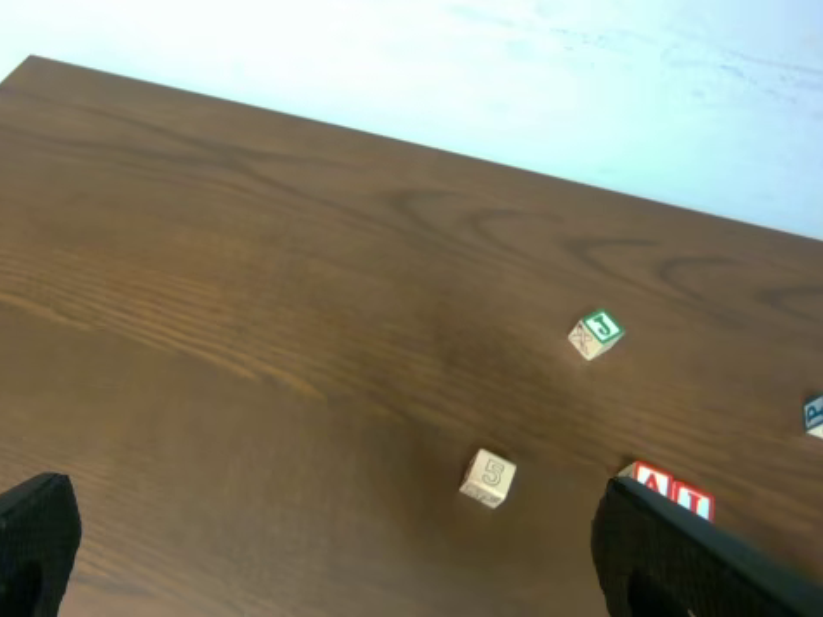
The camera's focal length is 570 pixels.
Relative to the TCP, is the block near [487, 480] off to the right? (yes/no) Yes.
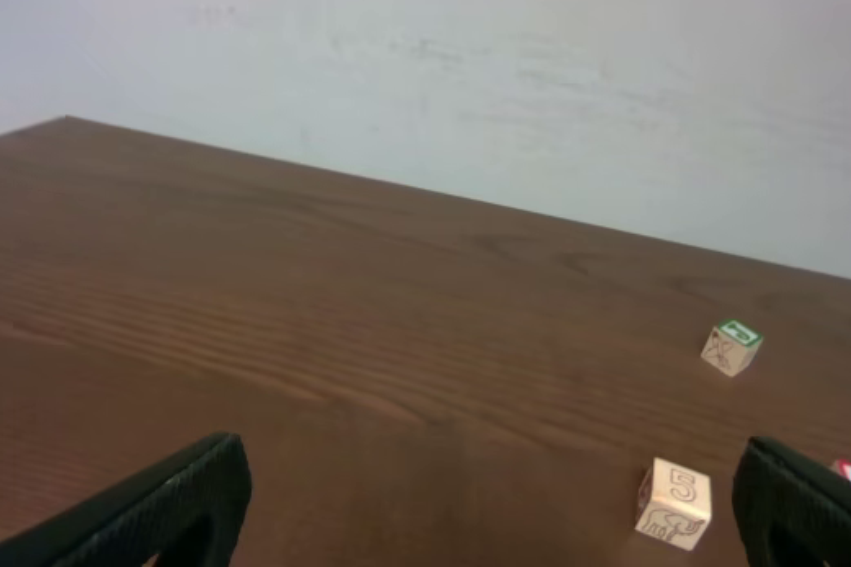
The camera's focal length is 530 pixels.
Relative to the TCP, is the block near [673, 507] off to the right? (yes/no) Yes.
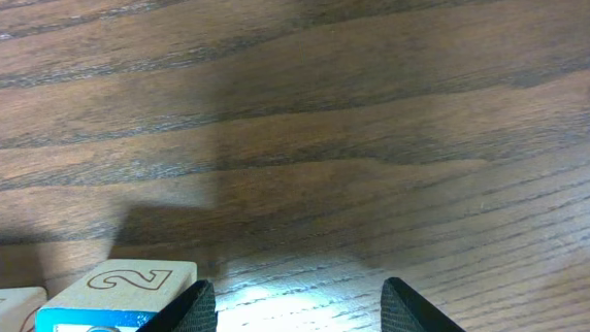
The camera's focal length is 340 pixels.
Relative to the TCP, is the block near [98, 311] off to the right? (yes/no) No.
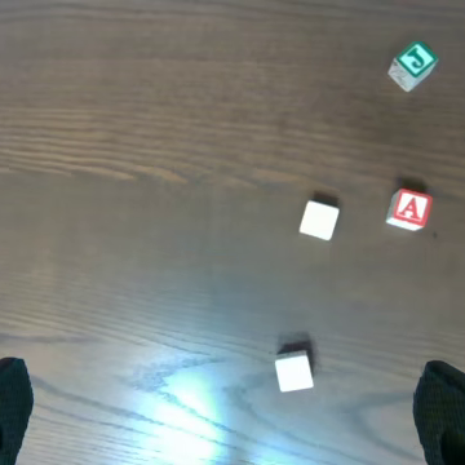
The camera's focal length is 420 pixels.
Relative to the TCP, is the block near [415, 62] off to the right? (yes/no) Yes.
